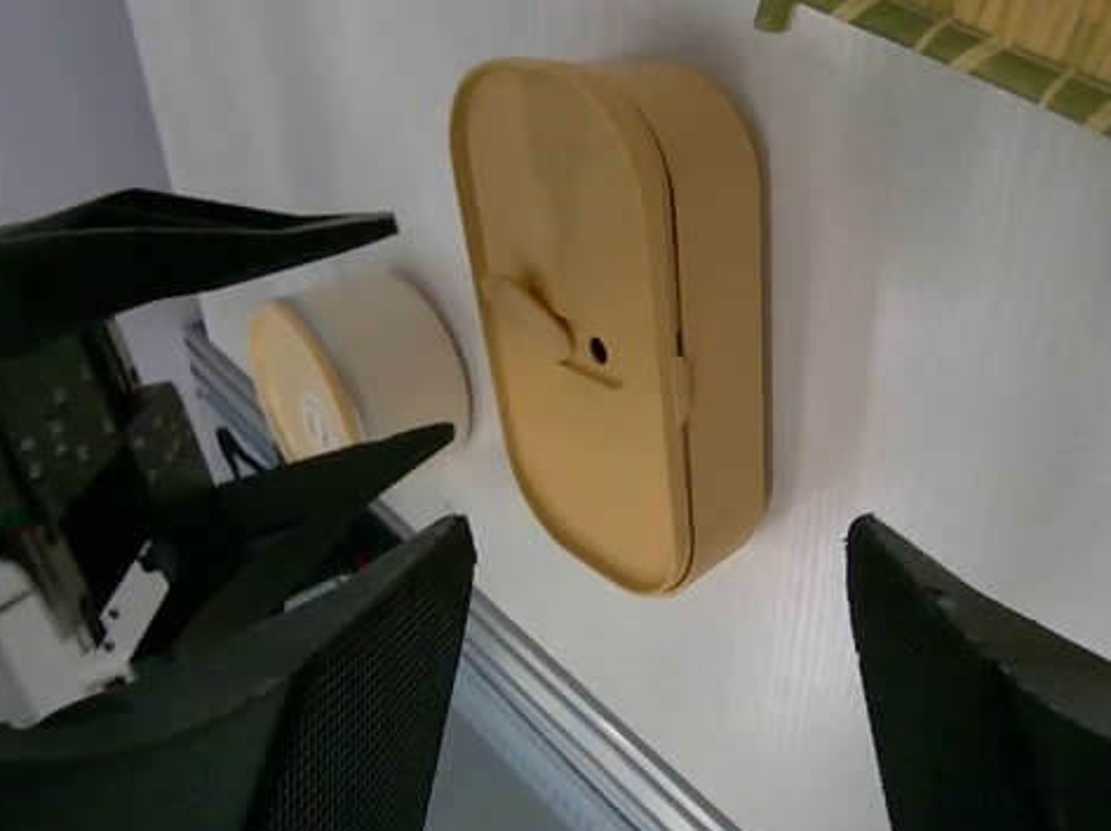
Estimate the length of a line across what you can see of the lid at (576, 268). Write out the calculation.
Real span ≈ 18.8 cm
Edge pixels: (539, 61), (635, 590)
Apparent span = √((635 − 539)² + (590 − 61)²) = 538 px
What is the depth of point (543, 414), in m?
0.349
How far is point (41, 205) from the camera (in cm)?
73.3
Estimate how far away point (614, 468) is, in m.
0.326
